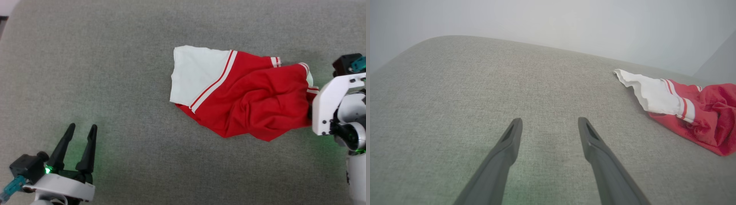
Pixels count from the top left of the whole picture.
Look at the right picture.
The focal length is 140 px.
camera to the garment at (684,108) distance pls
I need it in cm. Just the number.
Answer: 19.4
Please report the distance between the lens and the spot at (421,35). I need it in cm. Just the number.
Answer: 47.0
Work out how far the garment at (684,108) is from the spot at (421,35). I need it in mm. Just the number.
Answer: 757
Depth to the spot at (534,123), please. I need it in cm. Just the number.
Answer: 17.0
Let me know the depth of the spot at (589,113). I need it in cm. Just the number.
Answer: 19.5
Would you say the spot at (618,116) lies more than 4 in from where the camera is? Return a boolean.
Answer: True
